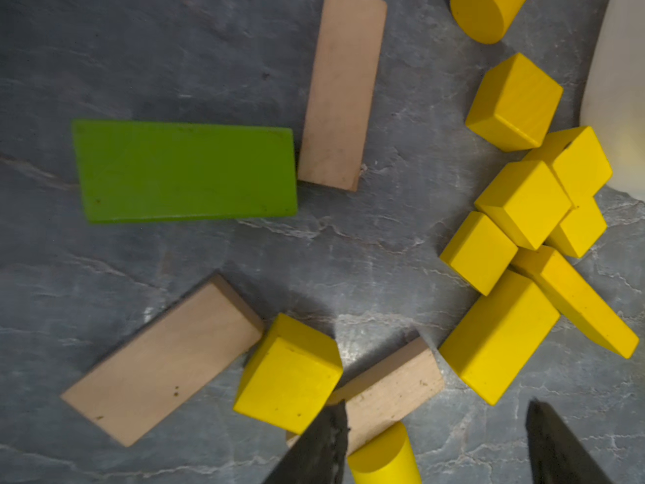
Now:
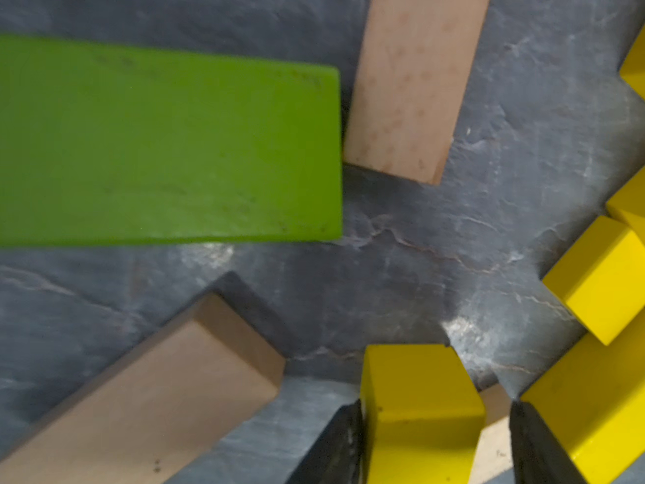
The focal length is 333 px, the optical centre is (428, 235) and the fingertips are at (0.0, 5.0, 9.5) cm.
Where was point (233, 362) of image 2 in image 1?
[233, 313]
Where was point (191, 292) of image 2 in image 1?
[201, 273]
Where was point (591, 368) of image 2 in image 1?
[478, 315]
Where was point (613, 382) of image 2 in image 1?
[490, 318]
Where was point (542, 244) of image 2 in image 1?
[436, 232]
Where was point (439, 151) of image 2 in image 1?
[354, 171]
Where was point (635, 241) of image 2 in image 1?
[489, 222]
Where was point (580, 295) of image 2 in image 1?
[458, 259]
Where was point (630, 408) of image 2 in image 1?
[501, 331]
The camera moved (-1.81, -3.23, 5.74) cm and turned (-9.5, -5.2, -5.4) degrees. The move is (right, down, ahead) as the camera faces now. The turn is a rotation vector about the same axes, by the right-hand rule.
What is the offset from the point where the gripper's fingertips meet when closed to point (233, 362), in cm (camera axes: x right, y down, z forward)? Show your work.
Match in image 1: (233, 313)
Lens distortion: small
With the camera's turn undone = (233, 313) rotated by (9.5, 5.2, 5.4) degrees = (271, 238)
Shift in y = 238 - 362 = -124 px
Pixels from centre = 238 - 235 = 3 px
Depth = (focal length * move down - pixels from centre * move ahead) / shift = (333 * (-3.23) - 3 * 5.74) / (-124) = (-1075.59 - 17.22) / (-124) = -1092.81 / (-124) = 8.8 cm
Right of the camera ≈ -5.2 cm
Down from the camera ≈ 3.2 cm
Offset = (right, down, depth) - fingertips = (-5.2, 3.2, 8.8) - (0.0, 5.0, 9.5) = (-5.2, -1.8, -0.7) cm
Between the fingers? no
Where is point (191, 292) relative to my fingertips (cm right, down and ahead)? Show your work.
Match in image 1: (201, 273)
Lens distortion: small
With the camera's turn undone = (201, 273) rotated by (9.5, 5.2, 5.4) degrees = (243, 198)
Shift in y = 198 - 292 = -94 px
Pixels from centre = 198 - 235 = -37 px
Depth = (focal length * move down - pixels from centre * move ahead) / shift = (333 * (-3.23) - (-37) * 5.74) / (-94) = (-1075.59 - (-212.38)) / (-94) = -863.21 / (-94) = 9.2 cm
Right of the camera = (x - centre x) * depth / focal length = (191 - 428) * 9.2 / 333 = -6.5 cm
Down from the camera = (y - centre y) * depth / focal length = (292 - 235) * 9.2 / 333 = 1.6 cm
Offset = (right, down, depth) - fingertips = (-6.5, 1.6, 9.2) - (0.0, 5.0, 9.5) = (-6.5, -3.4, -0.3) cm
Between the fingers? no
